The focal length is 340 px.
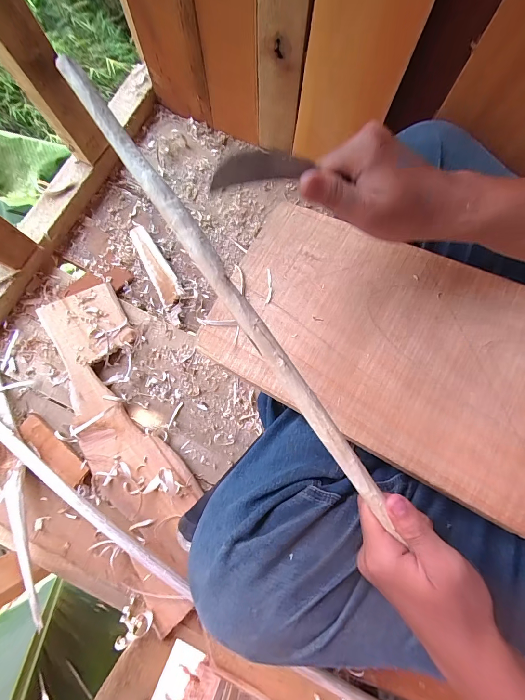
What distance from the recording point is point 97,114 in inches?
6.85

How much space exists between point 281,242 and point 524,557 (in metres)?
0.357

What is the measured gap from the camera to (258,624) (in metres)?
0.241

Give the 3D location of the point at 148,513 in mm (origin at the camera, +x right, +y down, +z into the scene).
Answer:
(-153, 219, 449)

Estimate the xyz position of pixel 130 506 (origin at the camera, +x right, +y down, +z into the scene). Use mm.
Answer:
(-177, 209, 450)

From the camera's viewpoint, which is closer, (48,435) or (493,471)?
(493,471)

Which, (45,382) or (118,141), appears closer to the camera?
(118,141)

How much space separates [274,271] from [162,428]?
0.283 m

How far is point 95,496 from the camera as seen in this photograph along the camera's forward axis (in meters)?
0.463

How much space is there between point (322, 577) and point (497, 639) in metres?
0.110

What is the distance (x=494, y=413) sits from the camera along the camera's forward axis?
28.0 centimetres

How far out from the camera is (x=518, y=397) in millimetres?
280

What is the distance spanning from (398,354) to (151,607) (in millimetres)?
433

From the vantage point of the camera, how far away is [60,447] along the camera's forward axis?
467mm

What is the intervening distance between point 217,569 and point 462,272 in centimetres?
33.5

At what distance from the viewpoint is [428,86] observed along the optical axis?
0.436 metres

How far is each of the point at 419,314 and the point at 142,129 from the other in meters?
0.549

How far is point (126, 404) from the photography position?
0.487m

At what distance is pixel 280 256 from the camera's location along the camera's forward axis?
35.5 cm

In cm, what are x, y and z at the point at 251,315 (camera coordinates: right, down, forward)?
(-0.6, -2.0, 19.3)

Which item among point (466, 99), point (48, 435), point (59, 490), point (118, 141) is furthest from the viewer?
point (48, 435)

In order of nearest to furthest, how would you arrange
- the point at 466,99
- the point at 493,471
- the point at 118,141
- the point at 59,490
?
the point at 118,141 → the point at 493,471 → the point at 466,99 → the point at 59,490
